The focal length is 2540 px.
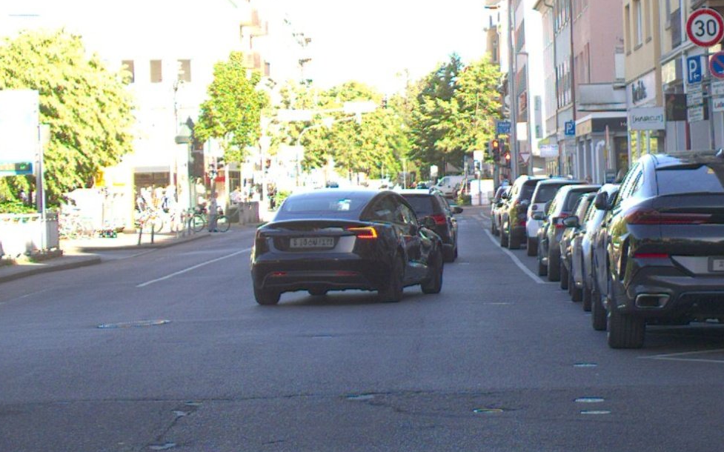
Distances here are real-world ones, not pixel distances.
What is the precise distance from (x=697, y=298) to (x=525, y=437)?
6064 millimetres

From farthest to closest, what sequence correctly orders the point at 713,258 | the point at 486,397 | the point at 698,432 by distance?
the point at 713,258, the point at 486,397, the point at 698,432

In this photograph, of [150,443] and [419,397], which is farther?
[419,397]

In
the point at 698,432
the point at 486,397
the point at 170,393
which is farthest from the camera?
the point at 170,393

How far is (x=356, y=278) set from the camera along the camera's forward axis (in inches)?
1202

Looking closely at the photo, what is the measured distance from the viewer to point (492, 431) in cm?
1501

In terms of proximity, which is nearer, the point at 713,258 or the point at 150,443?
the point at 150,443

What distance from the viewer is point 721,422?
50.2 ft

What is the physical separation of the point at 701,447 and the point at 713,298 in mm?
6848

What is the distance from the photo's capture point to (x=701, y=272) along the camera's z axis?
67.7 ft

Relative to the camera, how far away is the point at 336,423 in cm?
1580

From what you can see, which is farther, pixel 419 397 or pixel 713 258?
pixel 713 258

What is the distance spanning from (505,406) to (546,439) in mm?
2258

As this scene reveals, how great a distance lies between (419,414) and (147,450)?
2498mm

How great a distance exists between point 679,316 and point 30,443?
7252 millimetres

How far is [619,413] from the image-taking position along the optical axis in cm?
1613

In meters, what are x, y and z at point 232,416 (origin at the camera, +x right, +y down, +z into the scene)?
(-0.85, 1.23, 16.62)

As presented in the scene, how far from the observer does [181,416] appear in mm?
16616

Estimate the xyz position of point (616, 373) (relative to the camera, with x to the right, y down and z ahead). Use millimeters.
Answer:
(1941, 1115, 19327)

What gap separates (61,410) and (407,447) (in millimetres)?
3809

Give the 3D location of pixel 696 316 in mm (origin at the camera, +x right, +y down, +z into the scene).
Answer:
(2723, 728, 20649)

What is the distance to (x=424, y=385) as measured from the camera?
18.3 meters

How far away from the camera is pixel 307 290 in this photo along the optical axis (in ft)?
102
